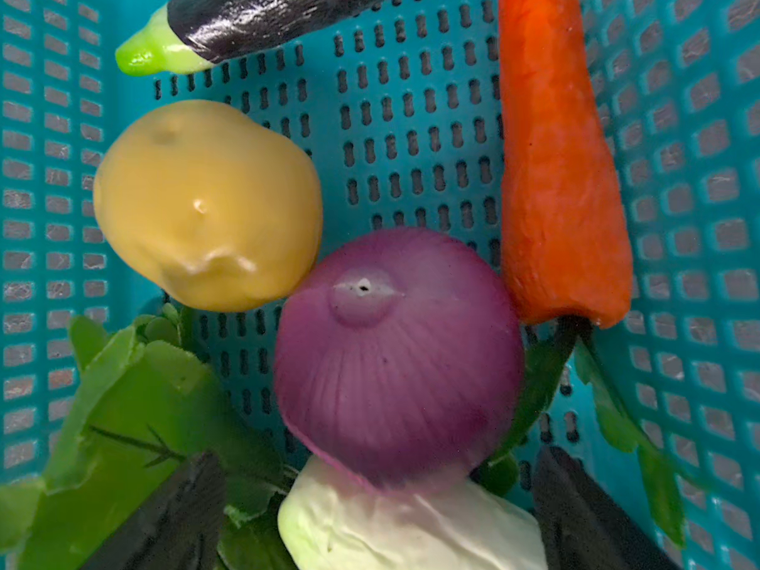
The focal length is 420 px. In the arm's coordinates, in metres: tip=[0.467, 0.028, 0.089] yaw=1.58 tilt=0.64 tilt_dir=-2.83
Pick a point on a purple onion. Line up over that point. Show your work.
Purple onion: at (398, 347)
Where the gripper would land: (384, 457)
Gap right in the image ≈ 0.004 m
Gap up in the image ≈ 0.026 m
Image right, in the arm's axes = (cos(yaw), sin(yaw)) = (cos(1.58), sin(1.58)) = (-0.009, 1.000)
Image up, in the arm's axes = (-sin(yaw), cos(yaw)) = (-1.000, -0.009)
Move = gap right × image right + gap up × image up = 0.004 × (-0.009, 1.000) + 0.026 × (-1.000, -0.009) = (-0.026, 0.004) m
Target = tip + move = (0.467, 0.028) + (-0.026, 0.004) = (0.441, 0.032) m
Length of the move = √((-0.026)² + 0.004²) = 0.026 m
Lined up before moving (within 0.02 m)? 0.026 ≥ 0.02, so no
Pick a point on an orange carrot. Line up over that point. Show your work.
Orange carrot: at (566, 246)
Where the gripper would land: (384, 457)
Gap right in the image ≈ 0.050 m
Gap up in the image ≈ 0.053 m
Image right, in the arm's axes = (cos(yaw), sin(yaw)) = (cos(1.58), sin(1.58)) = (-0.009, 1.000)
Image up, in the arm's axes = (-sin(yaw), cos(yaw)) = (-1.000, -0.009)
Move = gap right × image right + gap up × image up = 0.050 × (-0.009, 1.000) + 0.053 × (-1.000, -0.009) = (-0.053, 0.050) m
Target = tip + move = (0.467, 0.028) + (-0.053, 0.050) = (0.414, 0.078) m
Length of the move = √((-0.053)² + 0.050²) = 0.073 m
Lined up before moving (within 0.02 m)? 0.073 ≥ 0.02, so no
